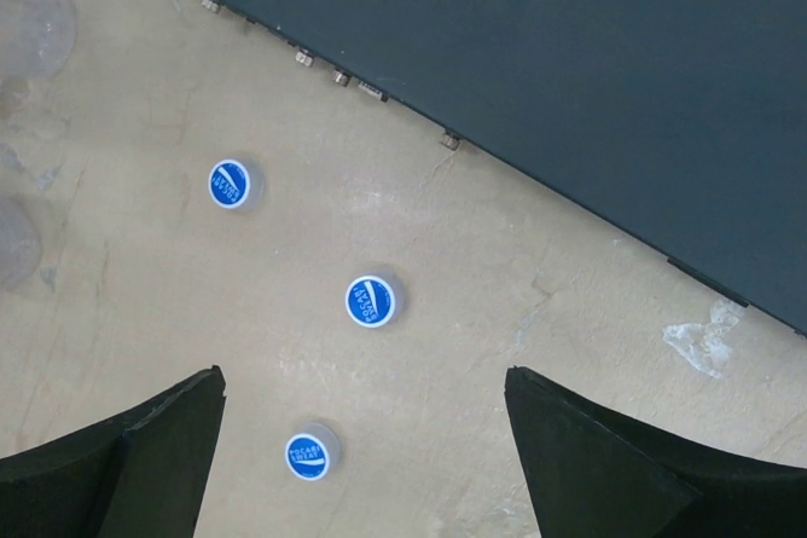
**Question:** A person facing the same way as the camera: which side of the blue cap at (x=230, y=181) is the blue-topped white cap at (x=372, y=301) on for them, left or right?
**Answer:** right

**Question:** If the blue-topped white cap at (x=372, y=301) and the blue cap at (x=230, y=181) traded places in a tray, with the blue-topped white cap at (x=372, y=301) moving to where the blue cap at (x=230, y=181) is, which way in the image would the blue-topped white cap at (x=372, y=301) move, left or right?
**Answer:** left

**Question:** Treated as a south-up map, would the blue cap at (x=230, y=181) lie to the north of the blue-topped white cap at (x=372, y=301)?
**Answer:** no

